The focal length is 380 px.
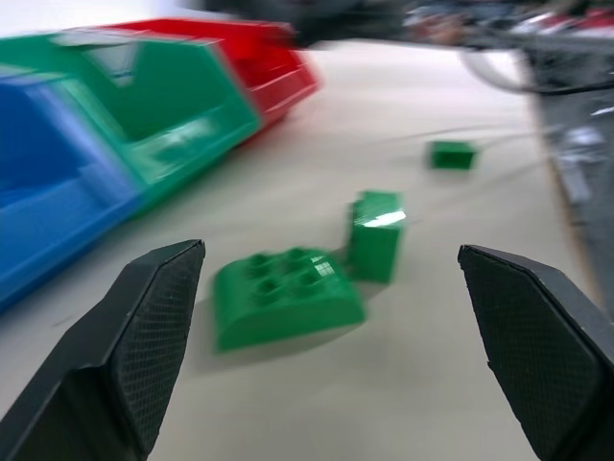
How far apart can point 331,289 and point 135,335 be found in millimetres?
92

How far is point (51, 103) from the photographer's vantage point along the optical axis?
16.7 centimetres

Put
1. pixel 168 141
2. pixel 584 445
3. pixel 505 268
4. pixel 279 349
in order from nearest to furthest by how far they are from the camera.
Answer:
pixel 584 445 → pixel 505 268 → pixel 279 349 → pixel 168 141

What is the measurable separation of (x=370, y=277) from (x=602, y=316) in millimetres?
112

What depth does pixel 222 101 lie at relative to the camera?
267 millimetres

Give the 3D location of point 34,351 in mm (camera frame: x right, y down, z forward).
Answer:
(-102, 45, 140)

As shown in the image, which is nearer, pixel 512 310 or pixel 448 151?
pixel 512 310

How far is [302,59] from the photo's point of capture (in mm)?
350

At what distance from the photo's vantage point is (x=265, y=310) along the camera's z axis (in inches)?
5.41

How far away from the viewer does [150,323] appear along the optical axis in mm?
68

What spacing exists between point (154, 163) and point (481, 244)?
0.577 ft

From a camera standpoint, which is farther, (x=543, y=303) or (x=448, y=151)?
(x=448, y=151)

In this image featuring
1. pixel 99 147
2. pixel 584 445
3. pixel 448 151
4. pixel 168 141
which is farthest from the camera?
pixel 448 151

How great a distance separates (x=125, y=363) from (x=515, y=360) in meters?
0.074

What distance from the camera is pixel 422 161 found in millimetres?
288

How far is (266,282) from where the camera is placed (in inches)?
5.72

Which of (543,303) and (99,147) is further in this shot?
(99,147)

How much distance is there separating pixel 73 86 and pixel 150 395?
165 mm

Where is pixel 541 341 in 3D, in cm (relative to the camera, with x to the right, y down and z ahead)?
(4.3, 2.0, 6.9)

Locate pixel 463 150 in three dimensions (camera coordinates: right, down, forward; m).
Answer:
(0.115, -0.059, 0.273)

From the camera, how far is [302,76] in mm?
341

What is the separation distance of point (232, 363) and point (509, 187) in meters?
0.218

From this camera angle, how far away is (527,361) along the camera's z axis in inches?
2.86
